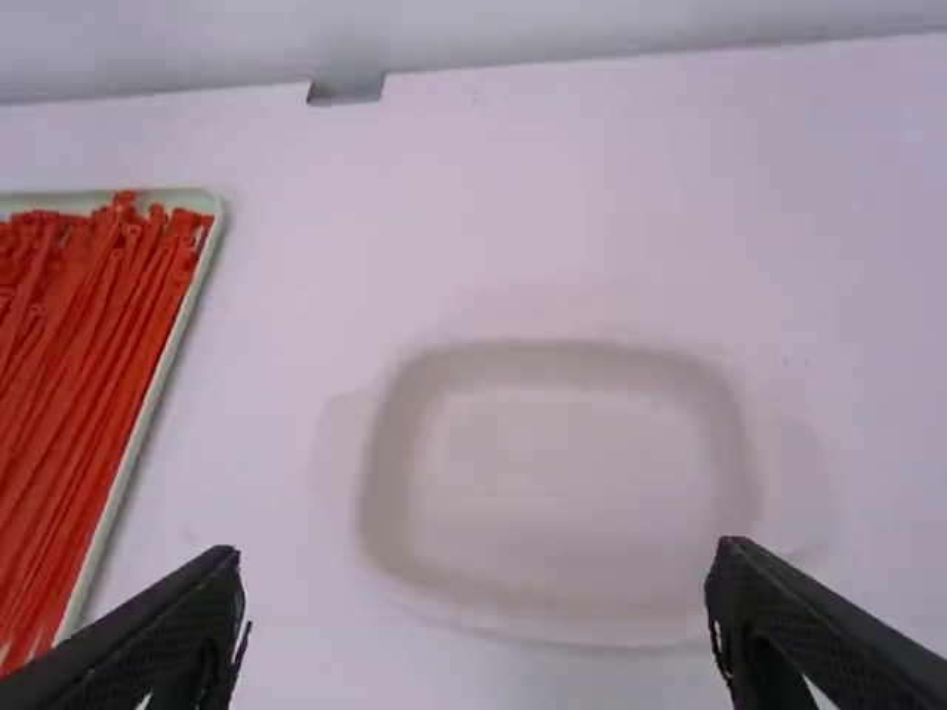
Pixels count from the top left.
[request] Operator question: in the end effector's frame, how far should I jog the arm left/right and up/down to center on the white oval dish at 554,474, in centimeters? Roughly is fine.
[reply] right: 4 / down: 11
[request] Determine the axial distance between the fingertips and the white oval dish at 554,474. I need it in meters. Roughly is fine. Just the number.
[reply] 0.18
